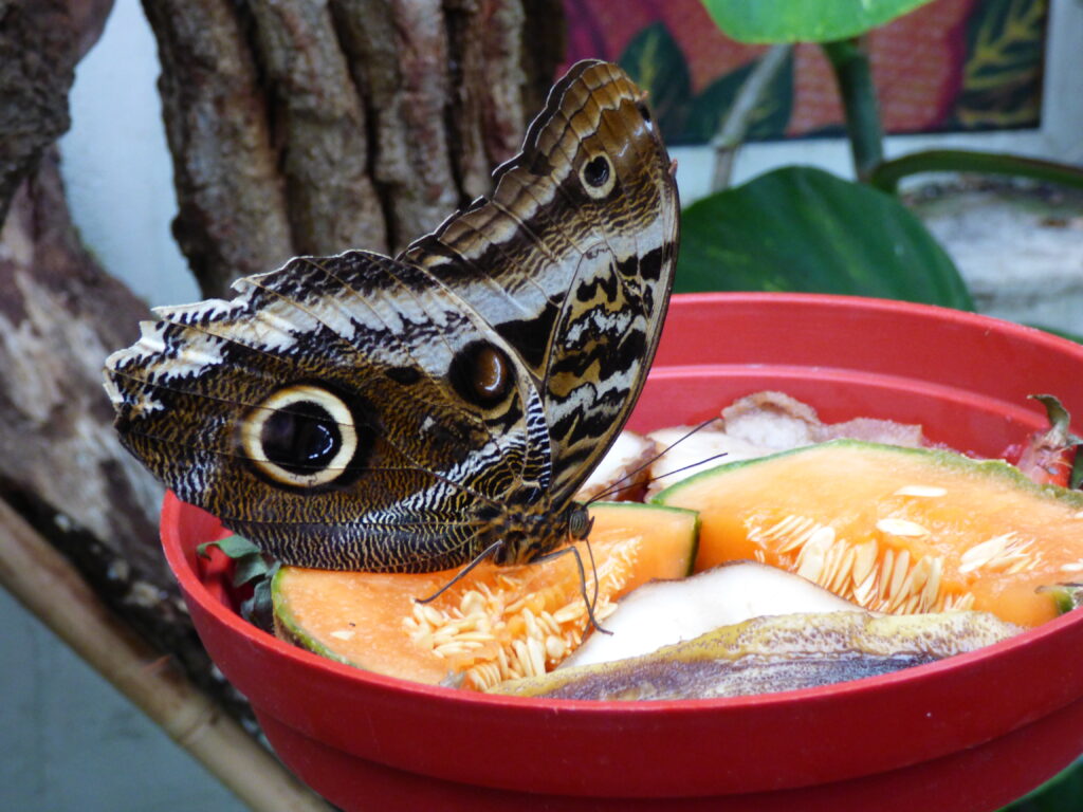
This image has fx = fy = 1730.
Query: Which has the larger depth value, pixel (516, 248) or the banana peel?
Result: pixel (516, 248)
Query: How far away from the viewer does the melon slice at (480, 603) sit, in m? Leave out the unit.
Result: 0.310
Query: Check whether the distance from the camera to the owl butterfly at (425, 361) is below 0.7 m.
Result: yes
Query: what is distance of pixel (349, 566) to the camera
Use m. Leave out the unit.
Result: 0.310
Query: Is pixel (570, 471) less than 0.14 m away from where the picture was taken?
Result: no
